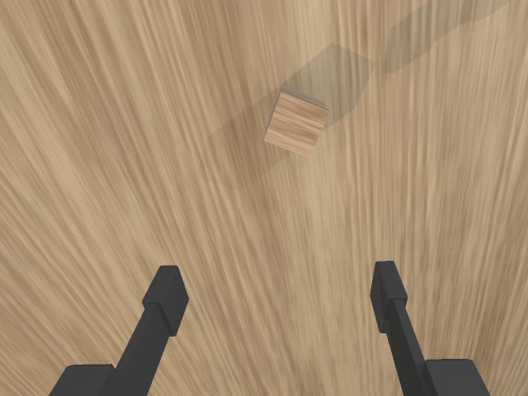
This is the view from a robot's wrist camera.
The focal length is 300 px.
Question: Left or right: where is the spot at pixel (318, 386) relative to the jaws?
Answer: Right

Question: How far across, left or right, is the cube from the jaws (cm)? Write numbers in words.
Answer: Right: one centimetre

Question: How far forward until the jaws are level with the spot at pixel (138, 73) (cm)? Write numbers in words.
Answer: Eleven centimetres

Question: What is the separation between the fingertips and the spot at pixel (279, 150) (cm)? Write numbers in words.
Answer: Eleven centimetres

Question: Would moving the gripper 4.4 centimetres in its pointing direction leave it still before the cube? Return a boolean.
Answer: True

